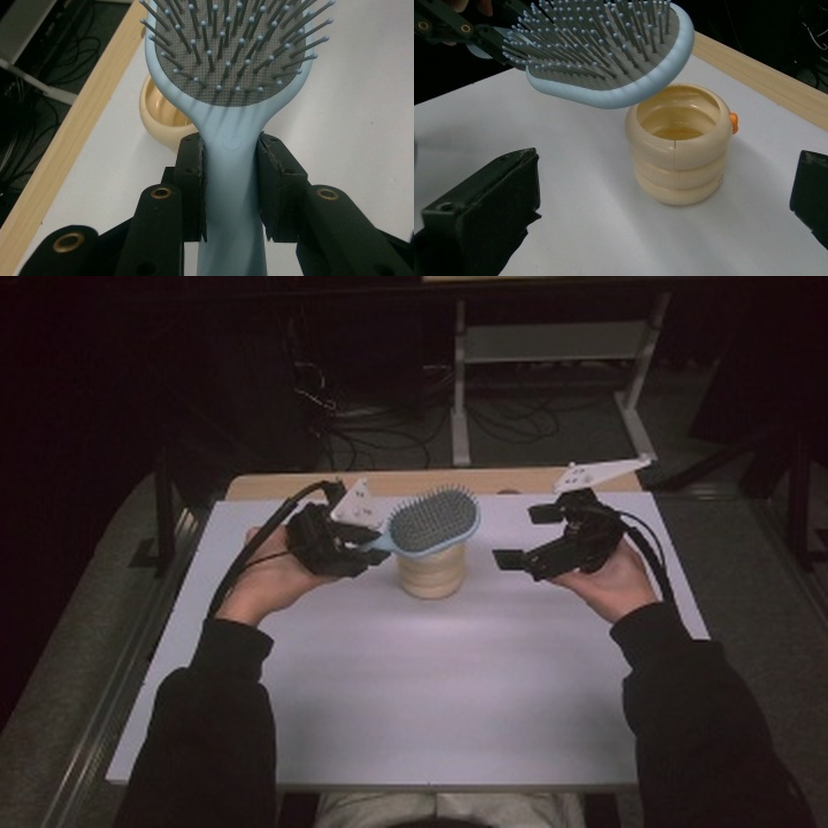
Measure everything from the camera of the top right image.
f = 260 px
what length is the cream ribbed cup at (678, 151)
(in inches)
about 4.9 inches

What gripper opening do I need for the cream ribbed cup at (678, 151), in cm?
about 8.8 centimeters

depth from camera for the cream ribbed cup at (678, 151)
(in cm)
about 21.6 centimeters

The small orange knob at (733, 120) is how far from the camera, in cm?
about 23.7 centimeters

